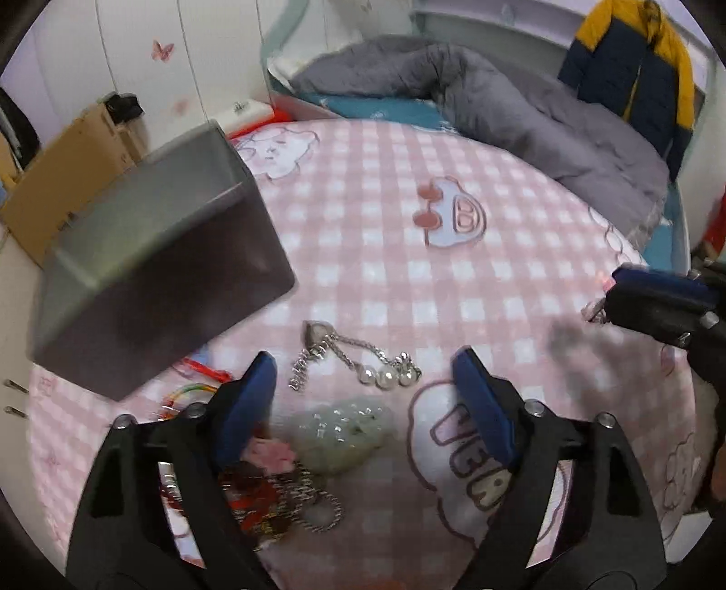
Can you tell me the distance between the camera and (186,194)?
3.54 inches

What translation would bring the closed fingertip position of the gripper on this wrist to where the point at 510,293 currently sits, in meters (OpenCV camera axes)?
(0.078, -0.028, 0.004)

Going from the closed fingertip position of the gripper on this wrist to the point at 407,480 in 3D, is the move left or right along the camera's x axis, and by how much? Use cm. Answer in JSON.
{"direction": "right", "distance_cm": 1.7}

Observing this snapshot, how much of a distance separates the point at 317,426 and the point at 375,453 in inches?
1.04

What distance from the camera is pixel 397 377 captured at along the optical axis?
0.116m

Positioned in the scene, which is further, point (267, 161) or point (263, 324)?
point (267, 161)

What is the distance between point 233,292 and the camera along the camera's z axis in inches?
4.57

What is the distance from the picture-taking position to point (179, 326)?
4.19 inches

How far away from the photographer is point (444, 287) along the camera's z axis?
0.457 feet

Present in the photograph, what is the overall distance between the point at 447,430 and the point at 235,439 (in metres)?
0.082

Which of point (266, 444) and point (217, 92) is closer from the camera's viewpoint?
point (266, 444)

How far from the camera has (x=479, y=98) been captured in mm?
619

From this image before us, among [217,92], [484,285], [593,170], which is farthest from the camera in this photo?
[217,92]

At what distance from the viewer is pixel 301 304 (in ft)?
0.452

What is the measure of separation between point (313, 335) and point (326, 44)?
1743 millimetres

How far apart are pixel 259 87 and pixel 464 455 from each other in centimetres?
167.9

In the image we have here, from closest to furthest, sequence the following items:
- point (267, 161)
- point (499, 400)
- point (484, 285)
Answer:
point (499, 400), point (484, 285), point (267, 161)

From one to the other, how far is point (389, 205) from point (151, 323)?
0.149 metres

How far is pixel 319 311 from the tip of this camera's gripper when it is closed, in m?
0.030

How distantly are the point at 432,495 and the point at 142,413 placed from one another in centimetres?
15.0

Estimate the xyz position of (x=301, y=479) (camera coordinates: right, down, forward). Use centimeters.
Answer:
(-2.5, 7.7, 8.7)

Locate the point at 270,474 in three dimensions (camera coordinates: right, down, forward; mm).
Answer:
(-36, 75, 85)

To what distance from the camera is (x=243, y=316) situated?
13.1 cm

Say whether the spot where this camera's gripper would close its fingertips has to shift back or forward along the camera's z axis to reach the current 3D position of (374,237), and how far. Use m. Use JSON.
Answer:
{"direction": "forward", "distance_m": 0.029}

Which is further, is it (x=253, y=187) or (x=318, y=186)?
(x=318, y=186)

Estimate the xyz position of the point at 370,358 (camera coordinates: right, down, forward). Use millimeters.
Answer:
(2, 34, 121)

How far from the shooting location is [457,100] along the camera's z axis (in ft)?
2.443
